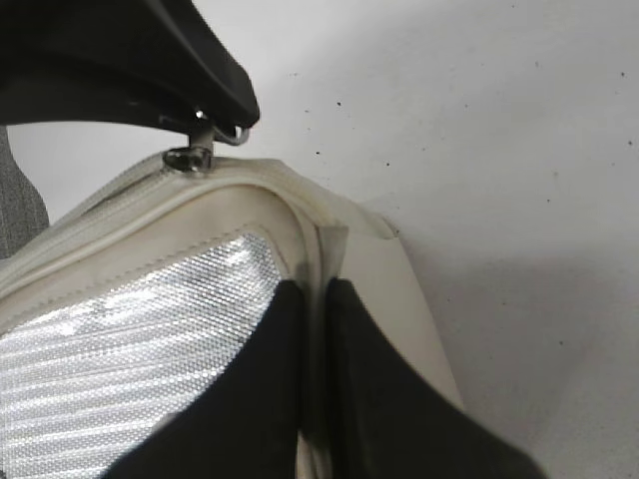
> Which of the point at x=287, y=148 and the point at x=20, y=141 is the camera farther from? Answer in JSON.
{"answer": "point at x=20, y=141"}
> Which of the point at x=596, y=395 and the point at x=343, y=92 is the camera farther from? Answer in JSON.
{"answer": "point at x=343, y=92"}
> Which of the point at x=331, y=284 and the point at x=505, y=437 is the camera farther from? Answer in JSON.
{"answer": "point at x=505, y=437"}
> How far does the point at x=329, y=56 lie from the point of view of this shot? Use mm. Answer in JSON.
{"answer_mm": 262}
> In the actual world, the point at x=287, y=148 is how far from the point at x=343, y=92? Use mm. Answer in JSON.
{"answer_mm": 43}
> Find the distance between the point at x=20, y=141 and the point at x=505, y=437. Use mm. Answer in JSON.
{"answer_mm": 356}
